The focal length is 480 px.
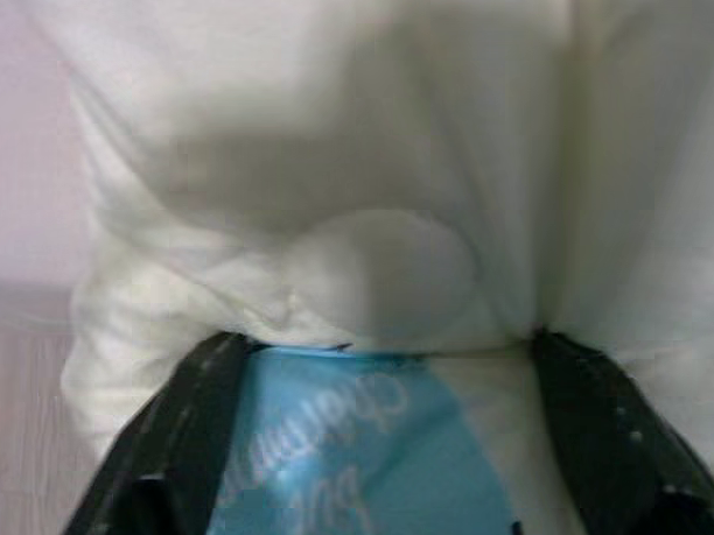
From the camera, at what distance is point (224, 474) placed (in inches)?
3.72

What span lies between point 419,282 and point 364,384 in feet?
0.081

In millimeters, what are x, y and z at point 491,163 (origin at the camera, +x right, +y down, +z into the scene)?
(20, -15, 70)

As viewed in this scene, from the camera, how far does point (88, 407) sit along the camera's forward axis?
0.125 metres

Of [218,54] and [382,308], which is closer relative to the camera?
[218,54]

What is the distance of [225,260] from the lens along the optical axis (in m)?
0.094

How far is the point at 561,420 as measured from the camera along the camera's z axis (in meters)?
0.090

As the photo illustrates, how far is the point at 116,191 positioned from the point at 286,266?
0.032 meters

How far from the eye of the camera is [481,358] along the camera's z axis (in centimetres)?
9.7

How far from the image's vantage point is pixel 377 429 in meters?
0.091

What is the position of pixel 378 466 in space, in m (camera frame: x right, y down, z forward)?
(0.004, 0.038, 0.091)

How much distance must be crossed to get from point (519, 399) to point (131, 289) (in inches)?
3.56

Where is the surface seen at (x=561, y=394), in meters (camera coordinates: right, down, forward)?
(0.039, 0.024, 0.089)

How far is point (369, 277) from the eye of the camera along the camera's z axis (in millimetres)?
84

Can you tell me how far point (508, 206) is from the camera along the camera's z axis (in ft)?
0.241

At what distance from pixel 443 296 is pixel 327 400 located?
0.031 meters

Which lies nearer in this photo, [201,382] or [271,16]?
[271,16]

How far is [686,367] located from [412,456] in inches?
2.19

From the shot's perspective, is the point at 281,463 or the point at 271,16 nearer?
the point at 271,16

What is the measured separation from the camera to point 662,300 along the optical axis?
0.080m
